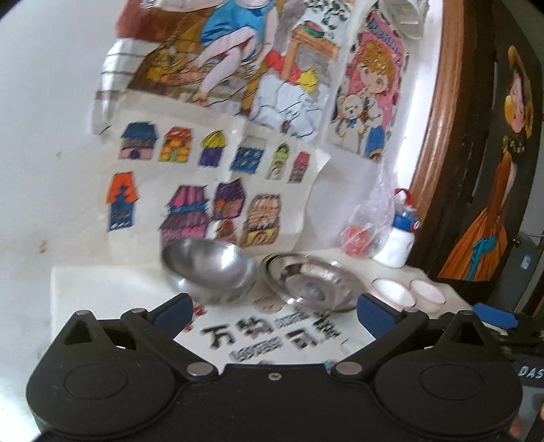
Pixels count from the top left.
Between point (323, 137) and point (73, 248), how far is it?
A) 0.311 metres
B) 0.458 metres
B
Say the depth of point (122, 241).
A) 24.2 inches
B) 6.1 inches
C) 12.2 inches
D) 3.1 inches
C
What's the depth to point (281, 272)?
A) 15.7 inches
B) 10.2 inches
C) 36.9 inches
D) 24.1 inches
A
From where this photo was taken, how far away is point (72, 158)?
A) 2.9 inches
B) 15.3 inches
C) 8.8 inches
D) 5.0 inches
C
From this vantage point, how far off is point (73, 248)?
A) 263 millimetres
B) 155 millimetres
A
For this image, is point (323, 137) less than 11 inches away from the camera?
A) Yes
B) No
B
